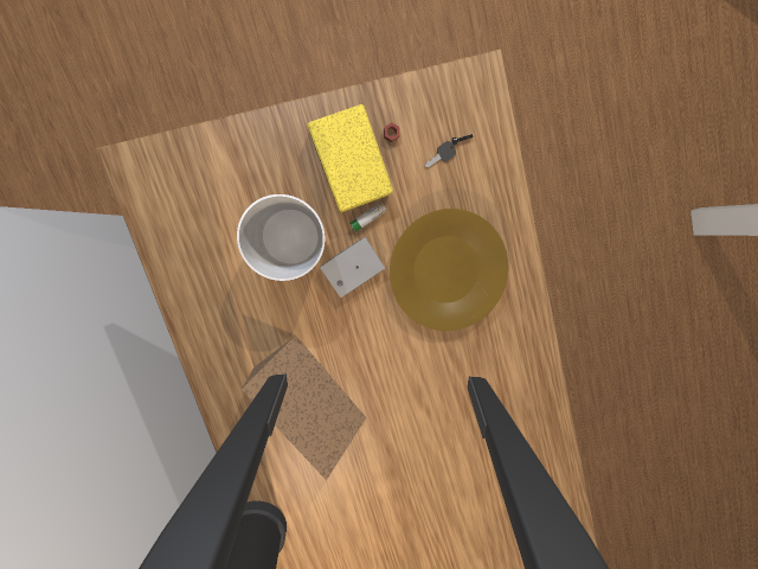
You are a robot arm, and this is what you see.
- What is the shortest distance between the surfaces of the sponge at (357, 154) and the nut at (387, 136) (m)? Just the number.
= 0.017
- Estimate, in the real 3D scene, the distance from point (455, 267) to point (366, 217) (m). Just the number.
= 0.142
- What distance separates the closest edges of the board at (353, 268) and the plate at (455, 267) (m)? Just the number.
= 0.006
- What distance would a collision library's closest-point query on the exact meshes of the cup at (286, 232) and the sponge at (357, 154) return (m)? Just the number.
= 0.028
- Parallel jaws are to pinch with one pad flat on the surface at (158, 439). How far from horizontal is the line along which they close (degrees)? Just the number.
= 0
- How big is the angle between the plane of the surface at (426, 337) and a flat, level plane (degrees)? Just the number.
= 0
